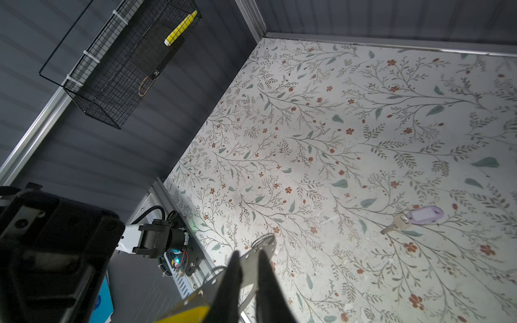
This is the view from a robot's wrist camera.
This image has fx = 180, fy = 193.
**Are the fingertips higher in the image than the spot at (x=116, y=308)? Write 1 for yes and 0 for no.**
1

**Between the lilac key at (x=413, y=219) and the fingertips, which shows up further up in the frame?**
the lilac key at (x=413, y=219)

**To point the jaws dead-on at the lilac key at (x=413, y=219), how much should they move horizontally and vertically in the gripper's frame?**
right 29.0 centimetres, down 14.8 centimetres

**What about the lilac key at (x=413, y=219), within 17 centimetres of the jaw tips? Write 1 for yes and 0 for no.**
0

